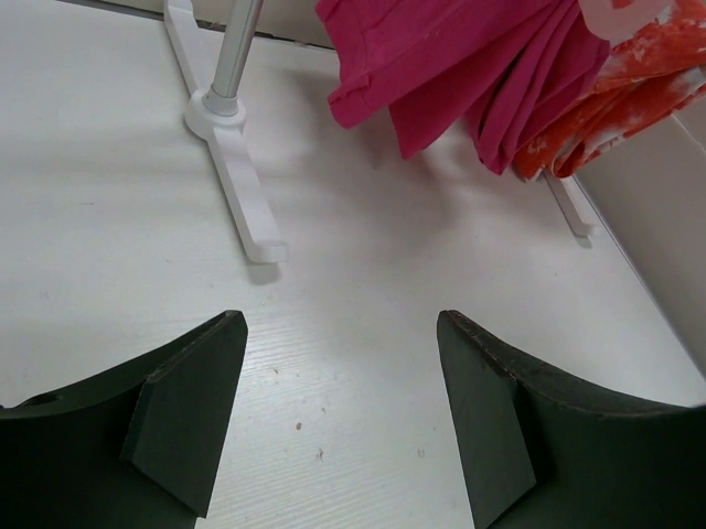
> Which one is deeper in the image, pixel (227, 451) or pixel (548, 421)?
Pixel (227, 451)
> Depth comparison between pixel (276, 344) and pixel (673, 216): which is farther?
Pixel (673, 216)
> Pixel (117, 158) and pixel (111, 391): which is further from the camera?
Pixel (117, 158)
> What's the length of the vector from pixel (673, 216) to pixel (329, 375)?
0.604 m
